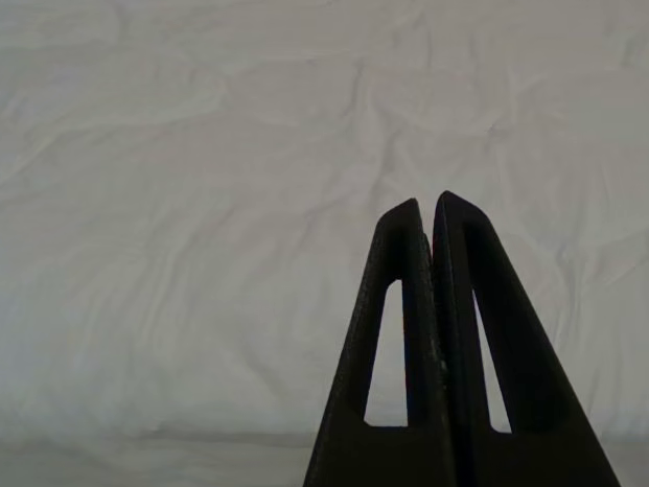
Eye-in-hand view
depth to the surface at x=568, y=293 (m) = 0.49
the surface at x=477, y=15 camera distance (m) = 0.86
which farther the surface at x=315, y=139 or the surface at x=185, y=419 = surface at x=315, y=139
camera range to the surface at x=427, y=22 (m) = 0.84
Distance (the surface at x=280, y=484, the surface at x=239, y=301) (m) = 0.13
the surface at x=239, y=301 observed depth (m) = 0.48
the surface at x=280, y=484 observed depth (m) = 0.45
